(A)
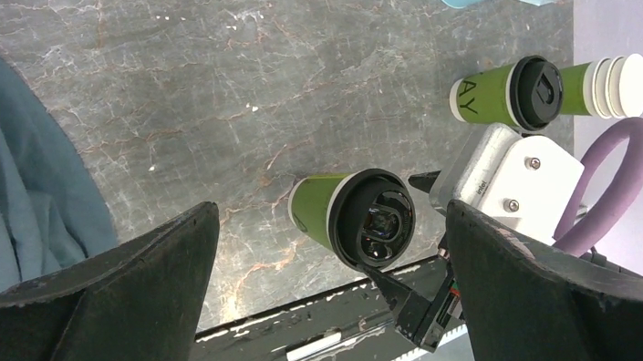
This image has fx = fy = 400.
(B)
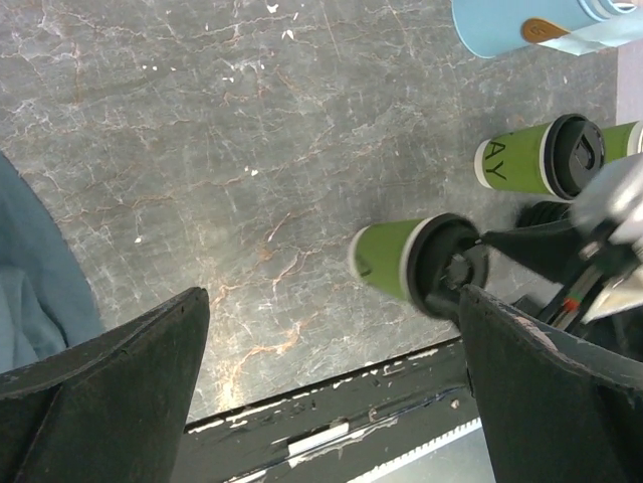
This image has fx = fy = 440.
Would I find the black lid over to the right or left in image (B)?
Right
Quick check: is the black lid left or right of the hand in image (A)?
Right
